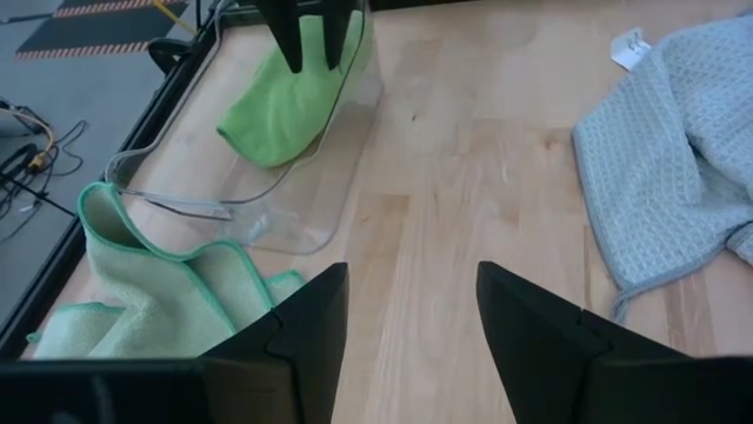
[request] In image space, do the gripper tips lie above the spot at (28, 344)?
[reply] Yes.
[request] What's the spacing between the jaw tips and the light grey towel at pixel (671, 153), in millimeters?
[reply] Looks like 262 mm.
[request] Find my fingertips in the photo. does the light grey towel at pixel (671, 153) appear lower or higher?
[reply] The light grey towel at pixel (671, 153) is higher in the photo.
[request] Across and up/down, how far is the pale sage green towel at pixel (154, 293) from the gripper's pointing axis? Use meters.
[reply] To line the gripper up with the pale sage green towel at pixel (154, 293) in its own frame, it should move 0.194 m to the left and 0.110 m down.
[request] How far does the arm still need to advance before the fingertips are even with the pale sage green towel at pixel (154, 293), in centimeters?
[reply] About 17.1 cm, forward only.
